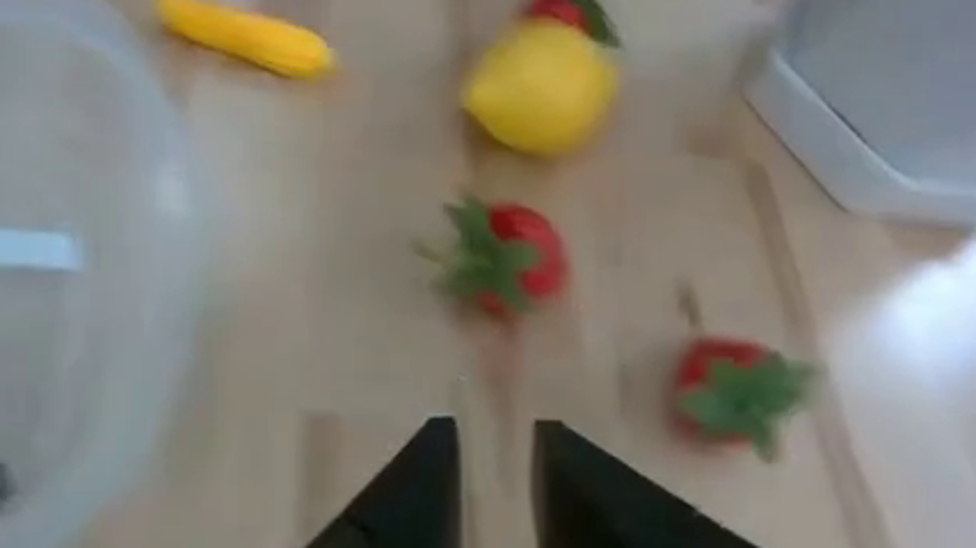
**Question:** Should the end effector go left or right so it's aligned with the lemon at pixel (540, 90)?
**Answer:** For the lemon at pixel (540, 90), it's right.

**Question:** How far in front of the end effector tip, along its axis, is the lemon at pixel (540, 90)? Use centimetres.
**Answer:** Looks like 16.1 centimetres.

